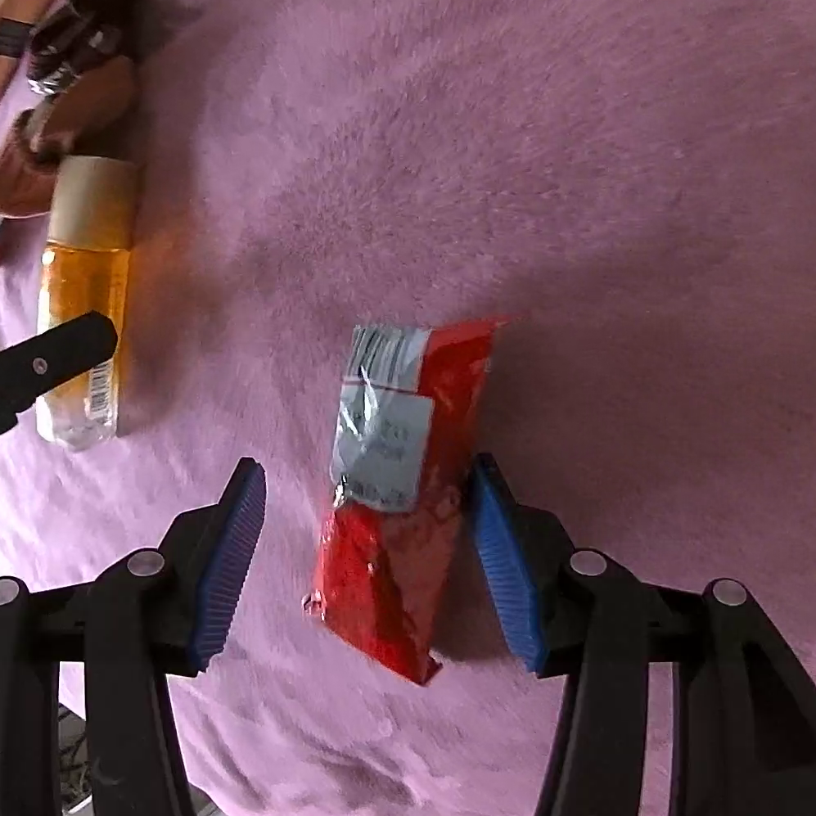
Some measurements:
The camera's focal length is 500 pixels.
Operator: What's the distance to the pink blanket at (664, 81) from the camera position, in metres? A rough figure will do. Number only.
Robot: 0.10
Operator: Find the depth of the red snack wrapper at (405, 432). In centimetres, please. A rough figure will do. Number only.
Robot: 11
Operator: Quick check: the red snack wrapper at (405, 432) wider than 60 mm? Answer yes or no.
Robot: no
